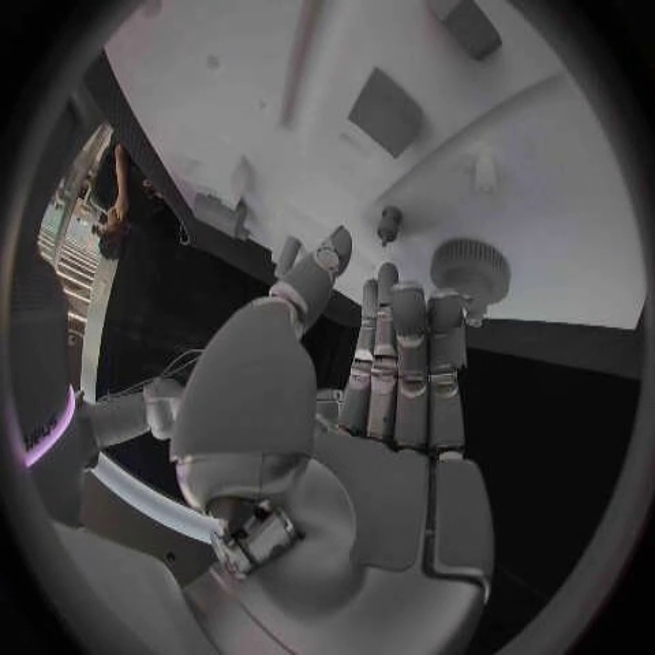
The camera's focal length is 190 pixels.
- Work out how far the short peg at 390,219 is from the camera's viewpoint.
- The short peg at 390,219 has a depth from the camera of 10.4 cm.
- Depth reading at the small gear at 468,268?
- The small gear at 468,268 sits 9.4 cm from the camera.
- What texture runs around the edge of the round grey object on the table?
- Evenly spaced ridges
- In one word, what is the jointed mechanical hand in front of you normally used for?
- Grasping
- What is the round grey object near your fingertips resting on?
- A white tabletop
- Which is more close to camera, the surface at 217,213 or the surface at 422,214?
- Comparing the surface at 217,213 with the surface at 422,214, the nearer to the camera is the surface at 422,214.
